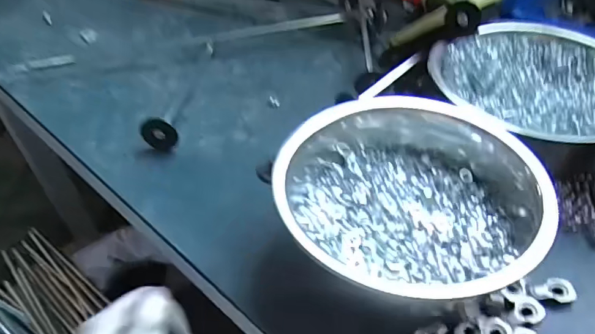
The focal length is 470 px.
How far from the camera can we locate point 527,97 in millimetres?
407

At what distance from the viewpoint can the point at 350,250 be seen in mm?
321

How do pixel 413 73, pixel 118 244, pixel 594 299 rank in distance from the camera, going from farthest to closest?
pixel 118 244, pixel 413 73, pixel 594 299

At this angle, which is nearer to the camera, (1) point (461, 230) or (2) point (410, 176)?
(1) point (461, 230)

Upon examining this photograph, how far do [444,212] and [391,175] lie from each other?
55mm

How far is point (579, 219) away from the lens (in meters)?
0.378

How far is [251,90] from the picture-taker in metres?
0.528

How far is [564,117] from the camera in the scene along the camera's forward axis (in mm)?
388

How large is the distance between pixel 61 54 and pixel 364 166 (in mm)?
418

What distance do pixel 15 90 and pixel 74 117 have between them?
9.5cm

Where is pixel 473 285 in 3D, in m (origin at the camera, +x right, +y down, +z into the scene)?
(0.103, 0.070, 0.276)

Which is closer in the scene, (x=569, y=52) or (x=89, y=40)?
(x=569, y=52)

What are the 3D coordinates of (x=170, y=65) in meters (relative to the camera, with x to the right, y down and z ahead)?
(-0.151, -0.120, 0.555)

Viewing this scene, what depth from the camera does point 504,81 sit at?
0.421 metres

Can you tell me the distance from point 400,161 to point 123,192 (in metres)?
0.240

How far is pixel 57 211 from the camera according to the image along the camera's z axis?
2.804 ft

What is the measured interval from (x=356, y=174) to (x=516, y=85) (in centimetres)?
17.1

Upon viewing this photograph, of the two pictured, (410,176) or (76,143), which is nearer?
(410,176)

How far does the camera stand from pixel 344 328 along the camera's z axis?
0.305 m

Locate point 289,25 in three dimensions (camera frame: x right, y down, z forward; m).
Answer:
(-0.010, -0.187, 0.619)

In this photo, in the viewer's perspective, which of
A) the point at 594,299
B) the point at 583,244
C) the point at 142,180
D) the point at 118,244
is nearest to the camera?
the point at 594,299

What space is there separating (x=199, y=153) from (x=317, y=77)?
17.6cm

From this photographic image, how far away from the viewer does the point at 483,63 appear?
434 millimetres
